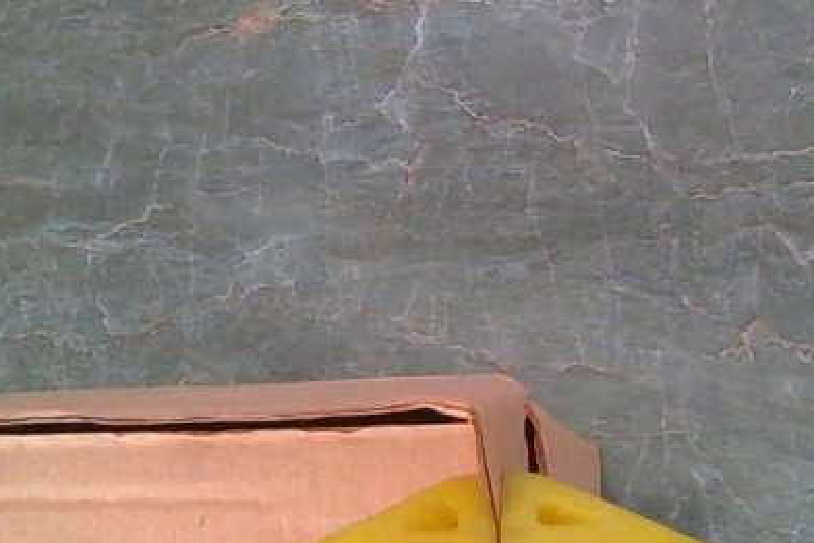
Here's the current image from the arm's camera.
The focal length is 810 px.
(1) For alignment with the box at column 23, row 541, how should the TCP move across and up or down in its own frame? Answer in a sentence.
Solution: You'd move 6.8 centimeters to the left and 2.1 centimeters down.
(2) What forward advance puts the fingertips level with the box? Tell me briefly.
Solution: 1.4 centimeters from the fingertips.
